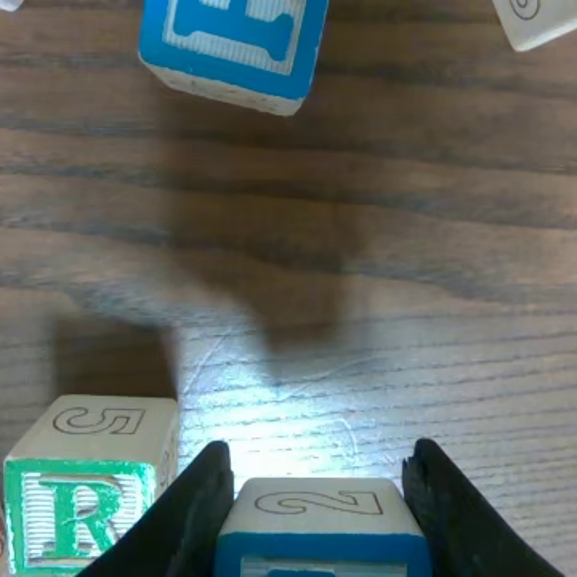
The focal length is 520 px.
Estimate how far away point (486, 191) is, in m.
0.131
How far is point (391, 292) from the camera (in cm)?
13.4
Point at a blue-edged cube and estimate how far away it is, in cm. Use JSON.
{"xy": [316, 521], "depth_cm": 7.5}
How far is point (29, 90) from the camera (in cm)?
11.5
